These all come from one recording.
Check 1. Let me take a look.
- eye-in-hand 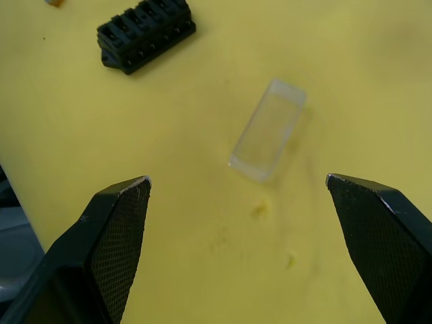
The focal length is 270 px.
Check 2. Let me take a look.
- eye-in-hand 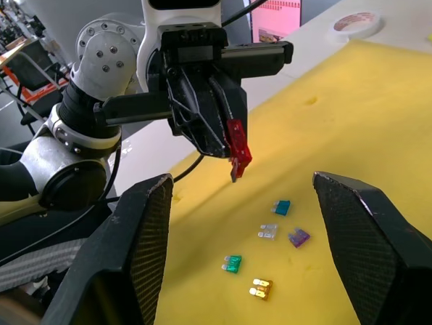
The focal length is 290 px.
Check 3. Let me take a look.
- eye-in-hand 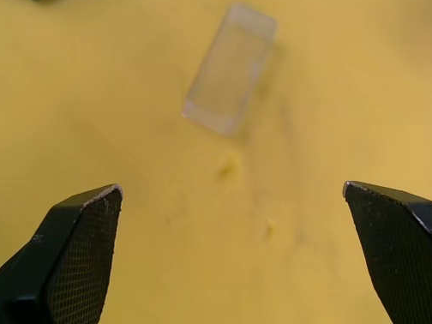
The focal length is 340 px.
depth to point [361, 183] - 0.100 m
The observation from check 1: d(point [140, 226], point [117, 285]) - 0.025 m
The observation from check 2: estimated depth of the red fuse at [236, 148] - 0.106 m
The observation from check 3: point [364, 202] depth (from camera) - 0.094 m
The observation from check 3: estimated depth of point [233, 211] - 0.214 m
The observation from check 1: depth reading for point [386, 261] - 0.068 m
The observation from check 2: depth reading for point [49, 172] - 0.271 m
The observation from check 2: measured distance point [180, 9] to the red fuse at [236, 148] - 0.107 m
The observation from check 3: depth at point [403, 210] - 0.075 m
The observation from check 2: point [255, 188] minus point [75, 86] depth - 0.112 m
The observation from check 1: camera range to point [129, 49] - 0.244 m
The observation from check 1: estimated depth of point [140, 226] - 0.091 m
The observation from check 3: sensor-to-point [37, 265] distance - 0.058 m
